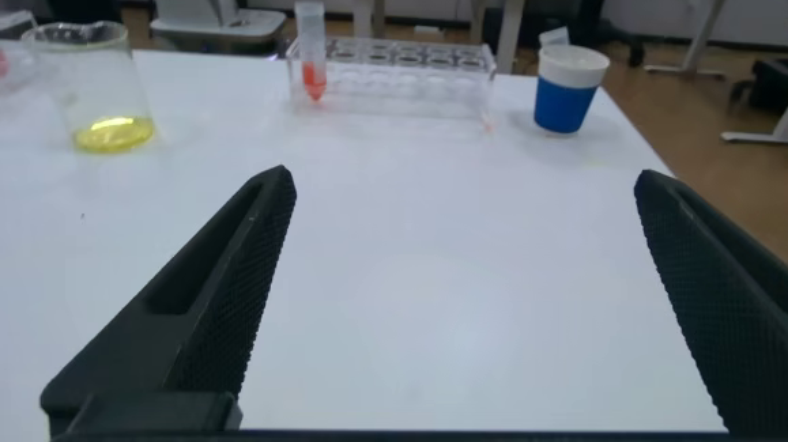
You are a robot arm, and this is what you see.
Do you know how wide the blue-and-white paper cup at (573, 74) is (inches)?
Probably around 2.5 inches.
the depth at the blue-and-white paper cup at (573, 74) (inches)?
About 18.9 inches from the camera.
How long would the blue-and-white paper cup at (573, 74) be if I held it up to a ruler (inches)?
4.2 inches end to end.
